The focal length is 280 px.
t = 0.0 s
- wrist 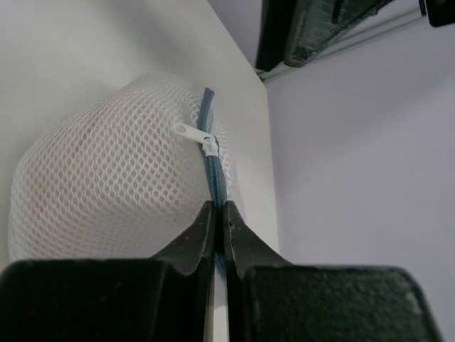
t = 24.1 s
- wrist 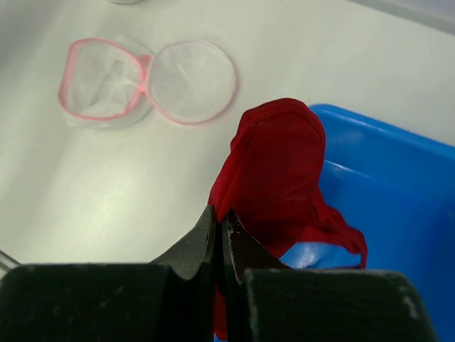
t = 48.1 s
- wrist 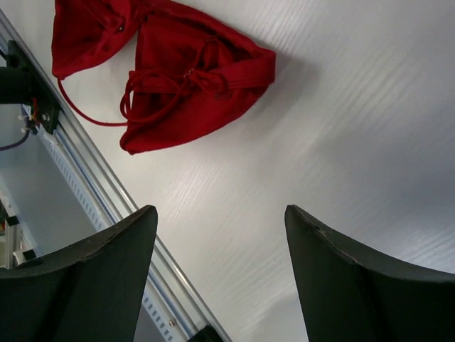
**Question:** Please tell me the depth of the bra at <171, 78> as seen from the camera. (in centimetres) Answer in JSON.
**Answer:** {"answer_cm": 24.7}

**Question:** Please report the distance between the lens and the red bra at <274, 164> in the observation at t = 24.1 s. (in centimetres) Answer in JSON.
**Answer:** {"answer_cm": 15.7}

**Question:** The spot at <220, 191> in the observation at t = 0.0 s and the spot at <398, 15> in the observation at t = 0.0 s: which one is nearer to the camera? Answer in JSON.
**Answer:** {"answer": "spot at <220, 191> in the observation at t = 0.0 s"}

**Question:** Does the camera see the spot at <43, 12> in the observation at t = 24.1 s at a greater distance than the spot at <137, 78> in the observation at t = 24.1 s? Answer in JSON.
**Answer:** {"answer": true}

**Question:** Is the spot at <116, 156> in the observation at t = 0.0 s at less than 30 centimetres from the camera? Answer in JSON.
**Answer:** {"answer": true}

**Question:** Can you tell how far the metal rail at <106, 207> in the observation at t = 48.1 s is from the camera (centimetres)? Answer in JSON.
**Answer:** {"answer_cm": 43.1}

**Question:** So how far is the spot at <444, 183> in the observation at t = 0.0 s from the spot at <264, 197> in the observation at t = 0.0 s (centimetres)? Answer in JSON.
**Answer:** {"answer_cm": 32.9}

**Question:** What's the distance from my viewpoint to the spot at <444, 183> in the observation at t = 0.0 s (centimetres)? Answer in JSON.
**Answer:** {"answer_cm": 50.2}

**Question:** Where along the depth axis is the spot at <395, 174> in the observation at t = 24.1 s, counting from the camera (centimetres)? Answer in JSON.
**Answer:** {"answer_cm": 41.4}

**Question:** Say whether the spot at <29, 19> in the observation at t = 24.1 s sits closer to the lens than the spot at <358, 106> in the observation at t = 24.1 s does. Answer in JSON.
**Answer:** {"answer": false}

